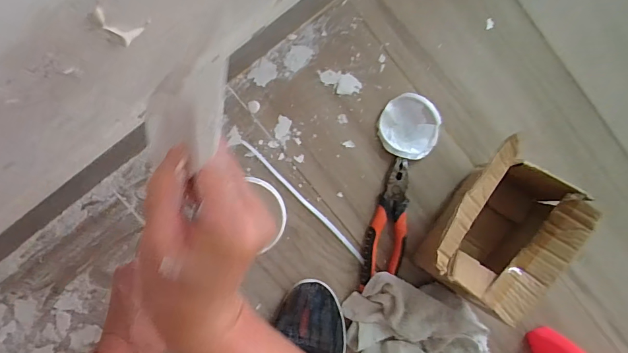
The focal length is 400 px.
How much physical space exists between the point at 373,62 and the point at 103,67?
353 mm

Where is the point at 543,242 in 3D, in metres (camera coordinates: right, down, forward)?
(0.280, 0.081, 0.483)

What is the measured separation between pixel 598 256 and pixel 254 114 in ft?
1.808

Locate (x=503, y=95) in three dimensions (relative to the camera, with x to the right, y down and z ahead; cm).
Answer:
(27.1, -11.5, 56.4)

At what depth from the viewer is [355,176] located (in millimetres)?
551

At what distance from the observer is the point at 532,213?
548 millimetres

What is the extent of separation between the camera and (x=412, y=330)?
20.41 inches

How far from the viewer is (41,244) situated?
0.502m

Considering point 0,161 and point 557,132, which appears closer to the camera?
point 0,161

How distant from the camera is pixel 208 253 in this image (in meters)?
0.206

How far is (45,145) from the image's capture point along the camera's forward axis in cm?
34.2

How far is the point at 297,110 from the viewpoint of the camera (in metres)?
0.533

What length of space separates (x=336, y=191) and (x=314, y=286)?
0.130m

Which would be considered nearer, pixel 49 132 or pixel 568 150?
pixel 49 132

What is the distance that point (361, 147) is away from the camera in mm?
548

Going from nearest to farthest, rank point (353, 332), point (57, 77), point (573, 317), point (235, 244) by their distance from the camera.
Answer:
point (235, 244) < point (57, 77) < point (353, 332) < point (573, 317)

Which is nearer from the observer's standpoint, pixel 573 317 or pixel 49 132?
pixel 49 132

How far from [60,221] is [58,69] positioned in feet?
1.037

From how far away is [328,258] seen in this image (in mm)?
548

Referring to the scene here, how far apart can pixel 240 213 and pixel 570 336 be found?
0.668 metres

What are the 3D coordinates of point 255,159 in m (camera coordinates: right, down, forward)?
(-0.078, -0.023, 0.529)

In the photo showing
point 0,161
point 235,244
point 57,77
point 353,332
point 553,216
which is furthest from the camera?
point 353,332

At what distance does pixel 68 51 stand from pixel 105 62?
41mm
